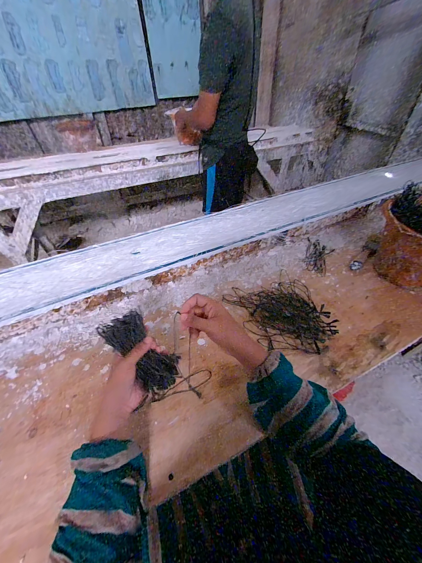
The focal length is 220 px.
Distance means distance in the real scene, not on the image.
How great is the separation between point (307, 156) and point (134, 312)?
231.1 centimetres

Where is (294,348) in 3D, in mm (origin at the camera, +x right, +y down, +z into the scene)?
(173, 139, 448)

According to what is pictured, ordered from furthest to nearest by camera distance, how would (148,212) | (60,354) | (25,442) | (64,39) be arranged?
1. (148,212)
2. (64,39)
3. (60,354)
4. (25,442)

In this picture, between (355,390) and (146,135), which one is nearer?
(355,390)

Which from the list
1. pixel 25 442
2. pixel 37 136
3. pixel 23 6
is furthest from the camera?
pixel 37 136

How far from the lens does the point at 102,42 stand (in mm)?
1557

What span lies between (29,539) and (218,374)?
0.321 m

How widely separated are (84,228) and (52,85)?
1.096m

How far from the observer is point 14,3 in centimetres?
129.3

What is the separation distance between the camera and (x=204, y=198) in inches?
51.51

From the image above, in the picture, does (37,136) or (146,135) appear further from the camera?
(146,135)

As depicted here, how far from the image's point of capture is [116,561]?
247mm

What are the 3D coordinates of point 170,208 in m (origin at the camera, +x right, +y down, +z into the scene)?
(-0.477, -0.844, 2.520)

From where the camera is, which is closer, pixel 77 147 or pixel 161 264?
pixel 161 264

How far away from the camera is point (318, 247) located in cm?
68.8

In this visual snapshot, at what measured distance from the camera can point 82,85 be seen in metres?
1.649

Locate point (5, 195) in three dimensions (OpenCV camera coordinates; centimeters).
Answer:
(-101.2, -42.5, 106.5)

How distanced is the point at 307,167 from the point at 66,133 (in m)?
1.989

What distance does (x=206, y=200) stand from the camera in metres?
1.301

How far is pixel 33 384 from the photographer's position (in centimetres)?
41.1

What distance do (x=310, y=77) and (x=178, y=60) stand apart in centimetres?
108.5

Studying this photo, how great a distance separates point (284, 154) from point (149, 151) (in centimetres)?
100.3

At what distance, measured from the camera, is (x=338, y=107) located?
1668mm
